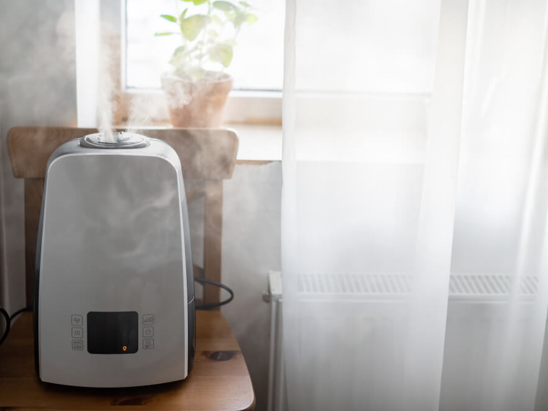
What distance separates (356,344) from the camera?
109 centimetres

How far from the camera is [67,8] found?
102 cm

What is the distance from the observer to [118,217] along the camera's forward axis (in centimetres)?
79

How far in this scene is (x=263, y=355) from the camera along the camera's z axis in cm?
130

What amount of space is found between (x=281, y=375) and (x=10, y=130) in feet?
2.33

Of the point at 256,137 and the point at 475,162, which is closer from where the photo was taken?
the point at 475,162

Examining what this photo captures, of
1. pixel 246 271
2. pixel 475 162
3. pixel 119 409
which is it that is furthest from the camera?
pixel 246 271

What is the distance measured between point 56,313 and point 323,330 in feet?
1.63

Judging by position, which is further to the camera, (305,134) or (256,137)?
(256,137)

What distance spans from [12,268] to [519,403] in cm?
109

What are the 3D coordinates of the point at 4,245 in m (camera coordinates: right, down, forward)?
(-0.56, 0.08, 1.14)

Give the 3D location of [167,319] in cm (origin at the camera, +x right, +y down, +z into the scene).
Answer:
(-16, 17, 84)

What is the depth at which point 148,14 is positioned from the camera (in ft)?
4.08

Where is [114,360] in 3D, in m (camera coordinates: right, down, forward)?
(-0.24, 0.24, 0.83)

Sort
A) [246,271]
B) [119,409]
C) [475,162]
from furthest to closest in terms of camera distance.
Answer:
1. [246,271]
2. [475,162]
3. [119,409]

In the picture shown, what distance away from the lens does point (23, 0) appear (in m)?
1.01

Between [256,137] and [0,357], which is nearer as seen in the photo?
[0,357]

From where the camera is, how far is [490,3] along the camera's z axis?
3.08 ft

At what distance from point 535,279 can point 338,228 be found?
0.40m

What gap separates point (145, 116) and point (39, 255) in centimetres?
59

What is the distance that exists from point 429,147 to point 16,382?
2.58ft

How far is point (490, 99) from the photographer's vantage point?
3.23ft

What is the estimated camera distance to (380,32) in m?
0.93
